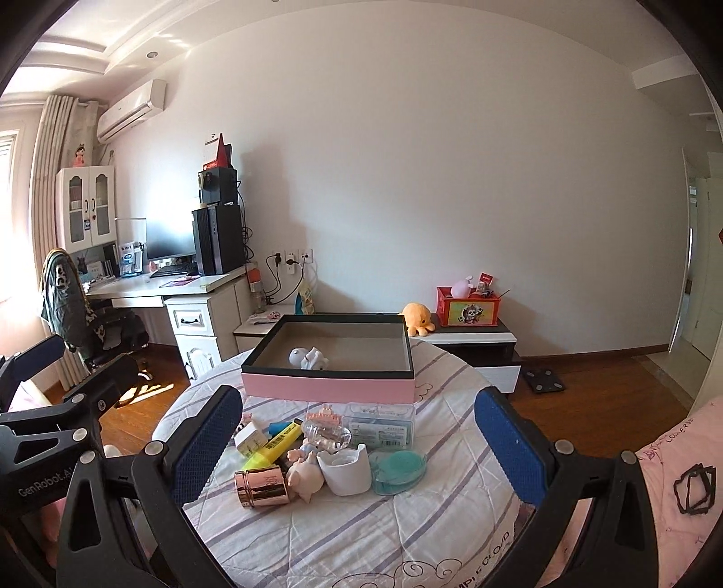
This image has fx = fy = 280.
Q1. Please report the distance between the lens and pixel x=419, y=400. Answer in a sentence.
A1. The depth is 0.419 m.

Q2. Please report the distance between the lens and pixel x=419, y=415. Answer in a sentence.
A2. The depth is 0.384 m.

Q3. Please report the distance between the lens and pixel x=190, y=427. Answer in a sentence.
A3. The depth is 0.073 m.

